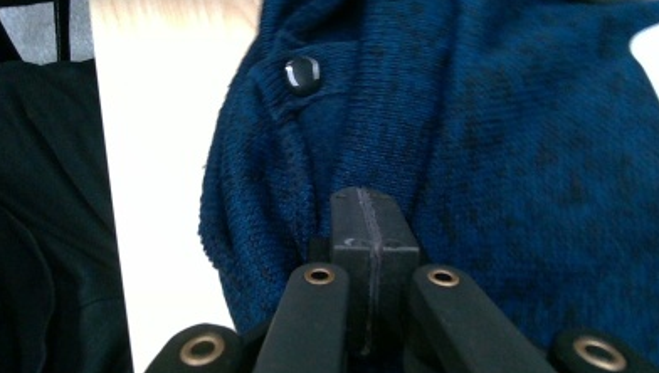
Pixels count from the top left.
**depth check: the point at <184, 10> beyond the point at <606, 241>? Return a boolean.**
true

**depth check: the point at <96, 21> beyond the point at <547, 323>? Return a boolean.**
true

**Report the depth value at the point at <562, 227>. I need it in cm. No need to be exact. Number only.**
10

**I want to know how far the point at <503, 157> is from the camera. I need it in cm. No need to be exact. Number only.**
11

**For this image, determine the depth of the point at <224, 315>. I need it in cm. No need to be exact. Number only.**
9

